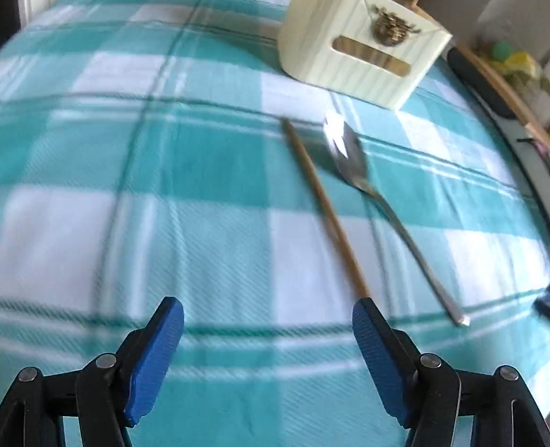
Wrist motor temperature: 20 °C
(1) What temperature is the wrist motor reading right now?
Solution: 20 °C
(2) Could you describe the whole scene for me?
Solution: A table is covered with a teal and white checked cloth, with a thin brown stick and a spoon lying on it. A cream container stands at the top, with some blurry items in the corner behind it. Two black gripper fingers with blue tips reach in from the bottom.
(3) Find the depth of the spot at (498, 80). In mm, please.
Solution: 484 millimetres
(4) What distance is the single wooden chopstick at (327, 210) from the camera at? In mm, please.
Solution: 205 millimetres
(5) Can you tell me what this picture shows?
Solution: It shows a robot gripper's two blue-tipped fingers above a table where a spoon and a thin brown stick lie near a cream container.
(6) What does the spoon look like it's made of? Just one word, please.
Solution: Metal
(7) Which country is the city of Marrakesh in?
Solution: Marrakesh is in Morocco.
